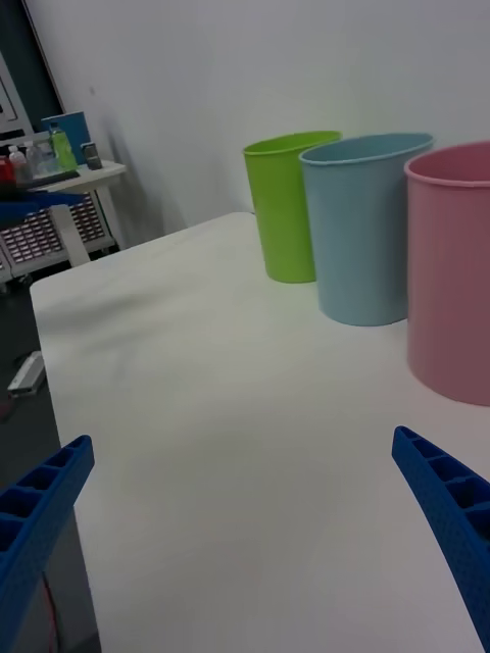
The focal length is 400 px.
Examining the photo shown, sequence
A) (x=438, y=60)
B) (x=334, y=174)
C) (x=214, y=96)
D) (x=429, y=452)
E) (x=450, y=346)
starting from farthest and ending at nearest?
(x=214, y=96) → (x=438, y=60) → (x=334, y=174) → (x=450, y=346) → (x=429, y=452)

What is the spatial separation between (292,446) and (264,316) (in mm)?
264

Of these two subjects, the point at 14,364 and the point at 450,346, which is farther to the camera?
the point at 14,364

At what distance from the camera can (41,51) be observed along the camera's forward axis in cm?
295.6

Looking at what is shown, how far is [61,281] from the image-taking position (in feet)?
3.061

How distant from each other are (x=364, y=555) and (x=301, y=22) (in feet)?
2.631

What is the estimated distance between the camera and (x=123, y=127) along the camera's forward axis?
1.890 meters

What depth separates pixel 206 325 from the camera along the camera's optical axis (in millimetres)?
635

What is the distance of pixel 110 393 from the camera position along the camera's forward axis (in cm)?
52.9

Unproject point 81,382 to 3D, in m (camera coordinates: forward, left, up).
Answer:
(0.564, 0.225, -0.074)

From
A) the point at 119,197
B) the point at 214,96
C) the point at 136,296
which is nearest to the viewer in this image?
the point at 136,296

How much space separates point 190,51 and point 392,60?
27.48 inches

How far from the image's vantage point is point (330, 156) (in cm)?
57.4

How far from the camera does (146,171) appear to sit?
1.859 meters

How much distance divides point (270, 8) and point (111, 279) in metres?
0.612

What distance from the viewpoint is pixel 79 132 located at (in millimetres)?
1836

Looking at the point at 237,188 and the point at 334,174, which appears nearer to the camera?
the point at 334,174

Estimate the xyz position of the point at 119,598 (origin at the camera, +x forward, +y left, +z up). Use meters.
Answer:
(0.304, 0.093, -0.206)

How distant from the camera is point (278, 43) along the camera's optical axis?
0.757 meters

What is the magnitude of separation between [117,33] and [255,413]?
63.95 inches

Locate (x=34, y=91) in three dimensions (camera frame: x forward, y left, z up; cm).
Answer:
(305.1, 159.0, 183.6)

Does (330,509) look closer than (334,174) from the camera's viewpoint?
Yes

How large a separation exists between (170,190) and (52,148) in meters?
0.620
